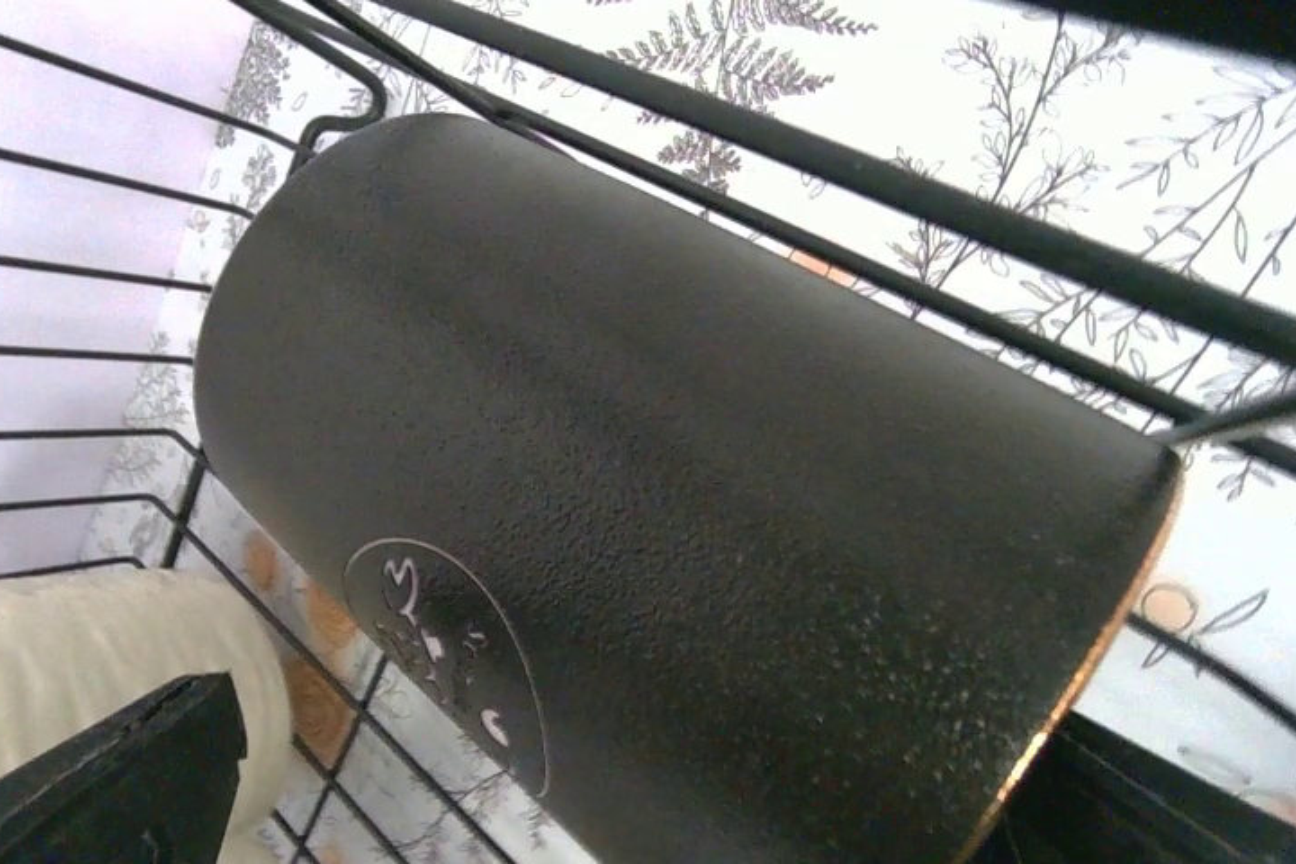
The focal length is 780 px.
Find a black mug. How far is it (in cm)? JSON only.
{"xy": [731, 539], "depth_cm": 7.3}
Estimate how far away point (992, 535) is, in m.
0.068
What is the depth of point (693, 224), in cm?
9.9
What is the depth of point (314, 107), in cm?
25.7
